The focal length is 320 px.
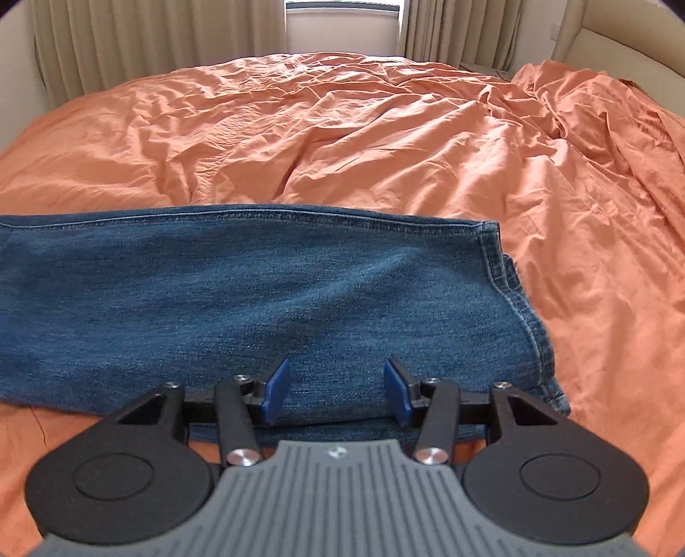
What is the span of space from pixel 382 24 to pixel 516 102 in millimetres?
1158

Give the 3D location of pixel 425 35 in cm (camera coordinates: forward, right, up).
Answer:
(116.6, 42.4, 124.5)

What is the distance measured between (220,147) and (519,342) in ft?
1.389

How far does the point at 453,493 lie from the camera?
0.148 ft

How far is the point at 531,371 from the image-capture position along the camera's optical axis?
0.643 feet

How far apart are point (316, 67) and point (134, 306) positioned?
2.483 ft

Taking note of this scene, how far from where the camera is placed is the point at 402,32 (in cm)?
115.7

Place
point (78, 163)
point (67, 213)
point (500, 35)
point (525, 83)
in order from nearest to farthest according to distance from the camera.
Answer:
1. point (67, 213)
2. point (78, 163)
3. point (525, 83)
4. point (500, 35)

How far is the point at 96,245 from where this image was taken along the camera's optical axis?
0.260m

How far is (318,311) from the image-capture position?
23.1 centimetres

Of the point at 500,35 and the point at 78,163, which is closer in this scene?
the point at 78,163

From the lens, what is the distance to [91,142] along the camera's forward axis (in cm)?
44.6

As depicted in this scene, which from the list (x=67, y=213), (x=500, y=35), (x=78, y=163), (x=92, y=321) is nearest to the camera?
(x=92, y=321)

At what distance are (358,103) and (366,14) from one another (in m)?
1.247

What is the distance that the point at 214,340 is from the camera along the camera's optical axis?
21.4 centimetres

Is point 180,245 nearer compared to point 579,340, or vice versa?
point 579,340

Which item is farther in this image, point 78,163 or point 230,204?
point 78,163

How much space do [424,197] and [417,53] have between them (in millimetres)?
1453

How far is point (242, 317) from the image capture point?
22.5 cm

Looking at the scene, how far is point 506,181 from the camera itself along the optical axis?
1.157 feet

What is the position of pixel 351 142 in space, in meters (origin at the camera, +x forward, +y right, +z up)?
(0.395, 0.016, 0.194)

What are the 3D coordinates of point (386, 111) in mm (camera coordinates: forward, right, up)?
(498, 83, 313)

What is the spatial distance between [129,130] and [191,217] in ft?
1.231
